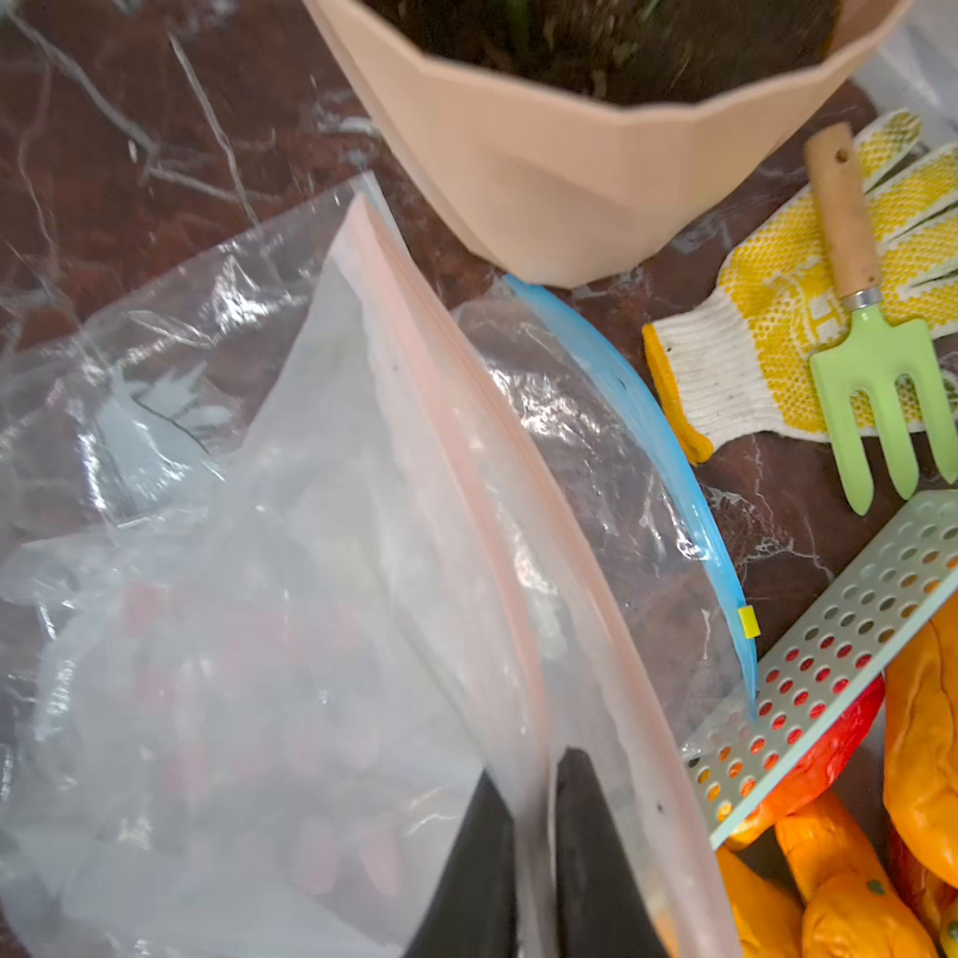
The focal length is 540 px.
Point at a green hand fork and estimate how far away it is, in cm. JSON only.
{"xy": [883, 350], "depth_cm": 29.8}
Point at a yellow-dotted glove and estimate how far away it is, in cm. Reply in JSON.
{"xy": [728, 357], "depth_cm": 29.2}
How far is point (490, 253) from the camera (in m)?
0.275
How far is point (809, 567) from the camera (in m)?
0.308
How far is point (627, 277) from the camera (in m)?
0.304
